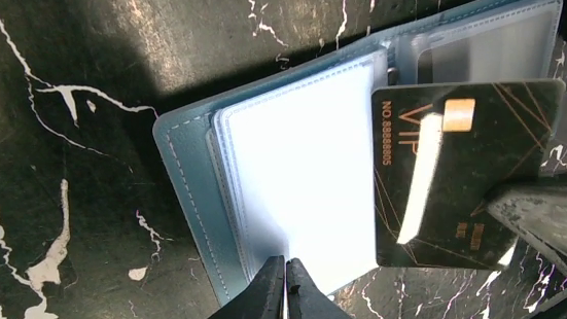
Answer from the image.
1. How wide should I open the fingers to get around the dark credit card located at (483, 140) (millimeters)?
Width-wise, the dark credit card located at (483, 140) comes in at 54 mm.
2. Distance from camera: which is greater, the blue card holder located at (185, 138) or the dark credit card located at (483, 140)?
Between the blue card holder located at (185, 138) and the dark credit card located at (483, 140), the object deeper in the scene is the dark credit card.
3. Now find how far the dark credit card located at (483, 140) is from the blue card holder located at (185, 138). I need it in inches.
The blue card holder located at (185, 138) and the dark credit card located at (483, 140) are 3.6 in apart.
